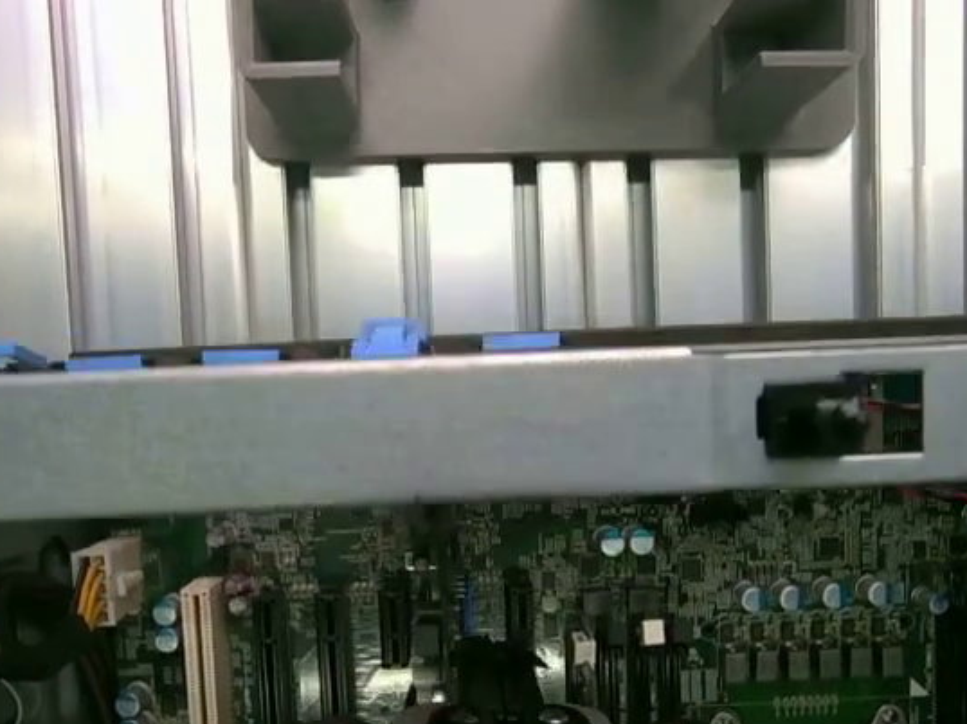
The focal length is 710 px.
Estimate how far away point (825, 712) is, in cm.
23.6
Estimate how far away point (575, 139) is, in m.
0.24
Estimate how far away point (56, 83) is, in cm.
24.2
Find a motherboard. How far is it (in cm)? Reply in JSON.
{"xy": [795, 604], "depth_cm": 22.6}
